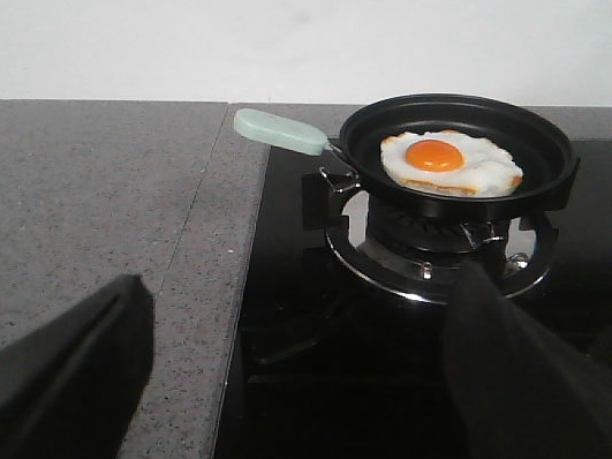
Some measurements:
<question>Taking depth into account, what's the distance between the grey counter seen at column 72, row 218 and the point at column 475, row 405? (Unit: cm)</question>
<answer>45.3 cm or so.</answer>
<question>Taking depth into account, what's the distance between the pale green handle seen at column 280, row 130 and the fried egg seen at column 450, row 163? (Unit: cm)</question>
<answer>12.8 cm or so.</answer>
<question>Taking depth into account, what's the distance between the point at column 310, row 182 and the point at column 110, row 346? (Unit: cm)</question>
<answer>32.8 cm or so.</answer>
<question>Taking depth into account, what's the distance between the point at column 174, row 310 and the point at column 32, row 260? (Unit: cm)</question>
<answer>13.2 cm or so.</answer>
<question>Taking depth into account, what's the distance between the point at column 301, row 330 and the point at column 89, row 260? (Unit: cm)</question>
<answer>18.2 cm or so.</answer>
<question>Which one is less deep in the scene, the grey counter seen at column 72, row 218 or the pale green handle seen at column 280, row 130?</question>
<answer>Should be the pale green handle.</answer>
